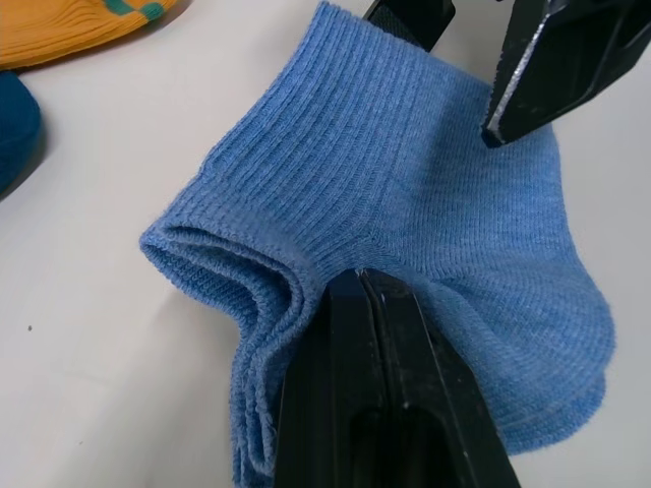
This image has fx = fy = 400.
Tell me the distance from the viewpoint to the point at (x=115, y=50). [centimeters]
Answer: 18.2 cm
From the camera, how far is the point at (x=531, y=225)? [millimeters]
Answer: 106 mm
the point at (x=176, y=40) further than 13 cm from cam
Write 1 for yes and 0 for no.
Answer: 1
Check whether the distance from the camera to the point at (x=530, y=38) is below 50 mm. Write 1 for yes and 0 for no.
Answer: 0
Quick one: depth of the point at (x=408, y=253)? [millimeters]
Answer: 104 mm
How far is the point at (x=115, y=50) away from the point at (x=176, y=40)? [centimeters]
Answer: 2.8 cm
